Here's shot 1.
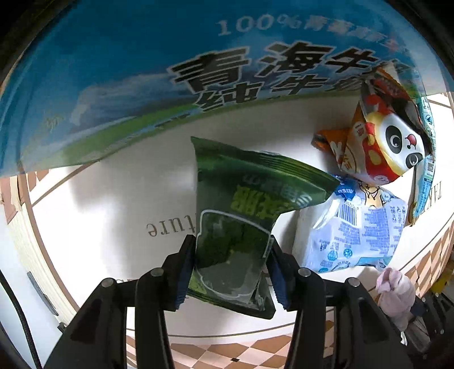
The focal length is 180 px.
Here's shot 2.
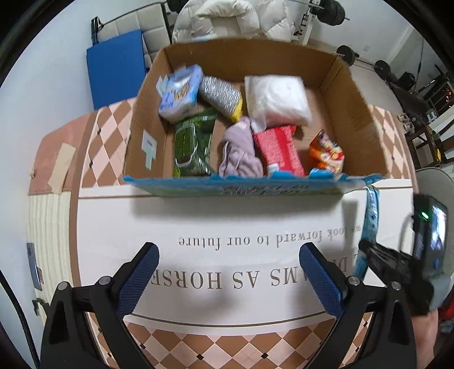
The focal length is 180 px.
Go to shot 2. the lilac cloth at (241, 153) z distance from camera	0.227 m
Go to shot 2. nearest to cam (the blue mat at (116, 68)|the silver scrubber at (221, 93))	the silver scrubber
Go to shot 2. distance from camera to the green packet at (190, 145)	0.222 m
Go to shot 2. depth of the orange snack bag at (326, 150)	0.217 m
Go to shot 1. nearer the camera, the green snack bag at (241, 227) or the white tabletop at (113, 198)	the green snack bag
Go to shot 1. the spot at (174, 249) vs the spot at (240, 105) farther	the spot at (174, 249)
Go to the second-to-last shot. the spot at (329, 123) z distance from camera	0.118 m
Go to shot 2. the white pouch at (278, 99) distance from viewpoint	0.230 m
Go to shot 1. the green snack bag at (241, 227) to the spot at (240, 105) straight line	0.088 m
